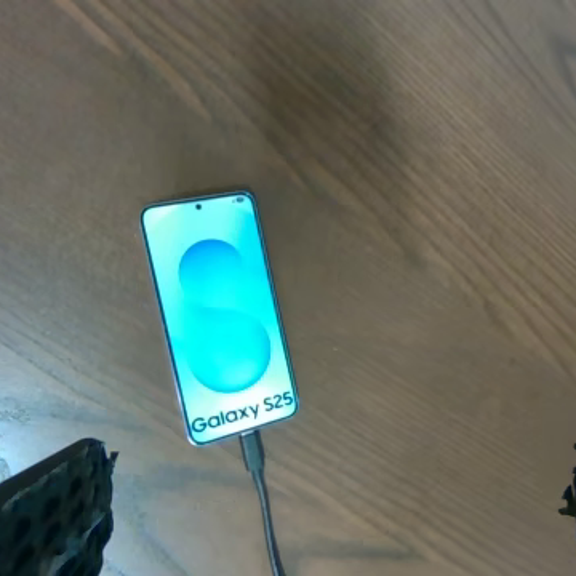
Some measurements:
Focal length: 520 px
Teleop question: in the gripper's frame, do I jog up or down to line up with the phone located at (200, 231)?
down
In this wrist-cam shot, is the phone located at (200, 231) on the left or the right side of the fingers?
left
